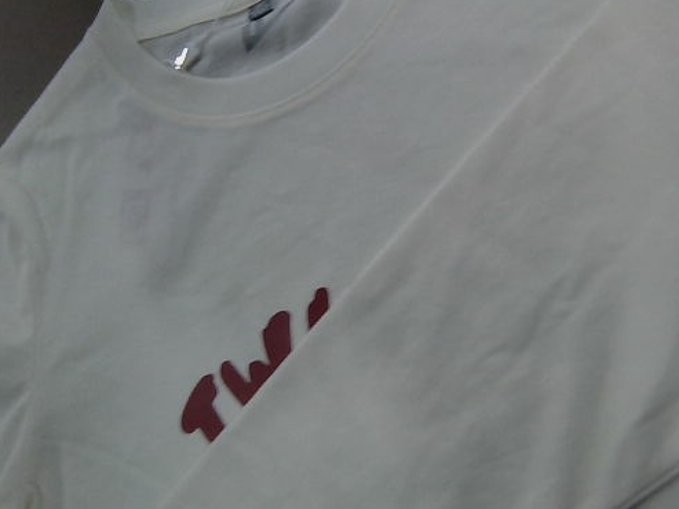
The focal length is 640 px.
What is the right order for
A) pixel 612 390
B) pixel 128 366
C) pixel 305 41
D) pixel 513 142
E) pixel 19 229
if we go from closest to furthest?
pixel 612 390
pixel 513 142
pixel 305 41
pixel 128 366
pixel 19 229

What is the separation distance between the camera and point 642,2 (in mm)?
256

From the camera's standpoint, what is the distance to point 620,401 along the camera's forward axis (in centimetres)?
24.4

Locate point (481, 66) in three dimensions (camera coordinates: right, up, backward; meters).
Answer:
(0.063, 0.083, -0.281)

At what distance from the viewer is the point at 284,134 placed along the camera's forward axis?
1.040ft

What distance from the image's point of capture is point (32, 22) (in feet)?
1.280

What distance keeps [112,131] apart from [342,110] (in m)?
0.139

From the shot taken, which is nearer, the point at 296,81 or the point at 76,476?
the point at 296,81

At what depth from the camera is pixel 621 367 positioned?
0.245 m

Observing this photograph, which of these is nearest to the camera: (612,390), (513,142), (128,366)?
(612,390)

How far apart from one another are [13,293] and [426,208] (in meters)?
0.253

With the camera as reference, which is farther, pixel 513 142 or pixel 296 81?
pixel 296 81

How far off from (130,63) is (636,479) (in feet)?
1.058

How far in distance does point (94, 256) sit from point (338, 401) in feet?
0.538

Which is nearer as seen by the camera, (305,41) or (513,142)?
(513,142)

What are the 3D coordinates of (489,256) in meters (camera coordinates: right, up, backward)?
(0.064, -0.001, -0.272)

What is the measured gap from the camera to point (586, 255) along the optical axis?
25.5cm

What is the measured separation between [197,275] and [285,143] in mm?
82

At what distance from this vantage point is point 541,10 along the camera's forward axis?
0.894 feet

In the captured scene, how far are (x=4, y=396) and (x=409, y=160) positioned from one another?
274mm

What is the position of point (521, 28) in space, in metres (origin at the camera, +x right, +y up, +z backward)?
(0.079, 0.098, -0.275)

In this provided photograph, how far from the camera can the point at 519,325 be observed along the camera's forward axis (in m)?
0.264

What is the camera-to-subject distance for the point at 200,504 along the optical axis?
0.319m
